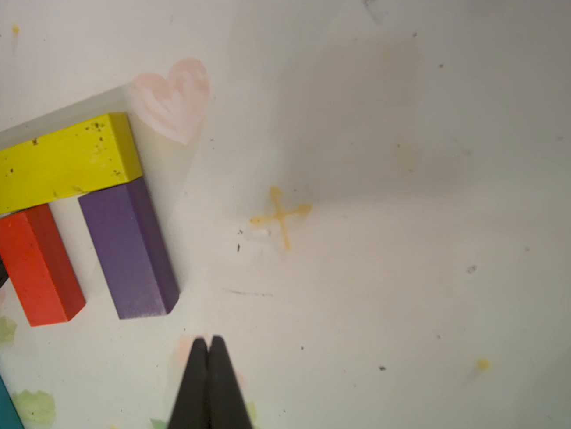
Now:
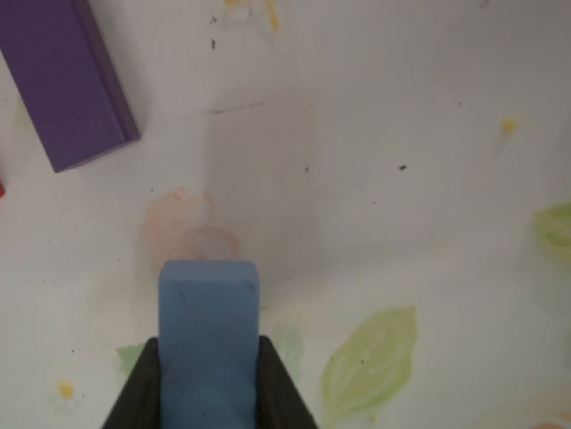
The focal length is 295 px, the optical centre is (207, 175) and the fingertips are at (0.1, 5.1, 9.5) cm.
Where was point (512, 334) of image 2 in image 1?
out of view
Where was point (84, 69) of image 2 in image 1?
[143, 263]
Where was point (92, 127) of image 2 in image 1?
[144, 294]
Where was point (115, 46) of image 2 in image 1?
[168, 232]
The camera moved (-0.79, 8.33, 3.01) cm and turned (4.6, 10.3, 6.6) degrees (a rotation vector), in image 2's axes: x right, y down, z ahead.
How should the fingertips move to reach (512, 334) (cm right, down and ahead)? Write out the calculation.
Same point in image 1: out of view, so can't triangulate
Estimated depth ~ 11.2 cm
Right of the camera ~ 11.6 cm
Down from the camera ~ 5.6 cm
Offset = (right, down, depth) - fingertips = (11.6, 5.6, 11.2) - (0.1, 5.1, 9.5) = (11.5, 0.5, 1.7) cm
If I closed now, would that point be between the fingertips? no
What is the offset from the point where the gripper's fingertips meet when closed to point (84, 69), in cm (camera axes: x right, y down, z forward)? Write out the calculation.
Same point in image 1: (143, 263)
Lens distortion: small
Without the rotation = (143, 263) rotated by (-4.6, -10.3, -6.6) degrees = (95, 306)
Disparity in y = 306 - 69 = 237 px
Pixels from centre = 306 - 175 = 131 px
Depth = (focal length * move down - pixels from centre * move ahead) / disparity = (295 * 8.33 - 131 * 3.01) / 237 = (2457.35 - 394.31) / 237 = 2063.04 / 237 = 8.7 cm
Right of the camera ~ -3.7 cm
Down from the camera ~ -2.9 cm
Offset = (right, down, depth) - fingertips = (-3.7, -2.9, 8.7) - (0.1, 5.1, 9.5) = (-3.8, -8.0, -0.8) cm
If I closed now, would that point be between the fingertips? no
